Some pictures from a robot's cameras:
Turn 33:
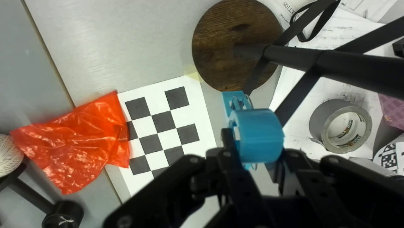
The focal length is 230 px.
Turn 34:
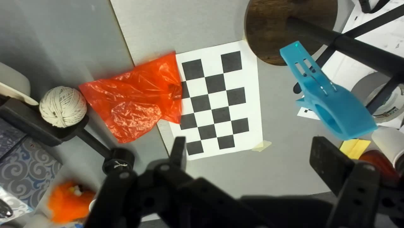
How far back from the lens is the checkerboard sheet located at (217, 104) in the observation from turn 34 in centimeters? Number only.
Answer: 52.2
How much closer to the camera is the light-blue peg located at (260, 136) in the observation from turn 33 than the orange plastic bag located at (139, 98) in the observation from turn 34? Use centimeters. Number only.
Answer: 34.7
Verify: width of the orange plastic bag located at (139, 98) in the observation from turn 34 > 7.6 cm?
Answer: Yes
